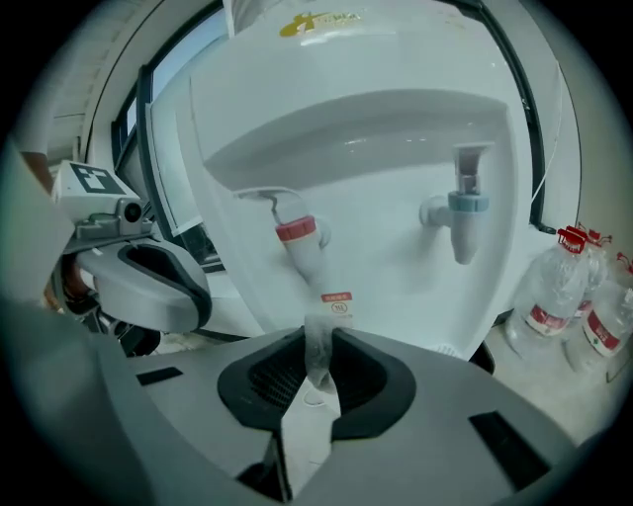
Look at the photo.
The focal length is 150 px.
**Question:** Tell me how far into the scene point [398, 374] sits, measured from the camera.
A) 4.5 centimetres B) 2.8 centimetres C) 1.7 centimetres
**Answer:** A

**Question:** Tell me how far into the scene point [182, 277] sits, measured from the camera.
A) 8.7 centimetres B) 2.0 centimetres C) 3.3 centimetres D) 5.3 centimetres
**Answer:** A

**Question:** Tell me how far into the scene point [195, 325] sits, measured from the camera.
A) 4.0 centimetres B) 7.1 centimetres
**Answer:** B

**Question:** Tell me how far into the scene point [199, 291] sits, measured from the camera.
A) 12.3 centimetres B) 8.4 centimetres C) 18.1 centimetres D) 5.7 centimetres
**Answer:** B

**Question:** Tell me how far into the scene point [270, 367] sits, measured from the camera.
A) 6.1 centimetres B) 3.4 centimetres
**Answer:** A

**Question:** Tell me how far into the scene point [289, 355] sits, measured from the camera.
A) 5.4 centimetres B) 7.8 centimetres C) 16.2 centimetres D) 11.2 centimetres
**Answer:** B

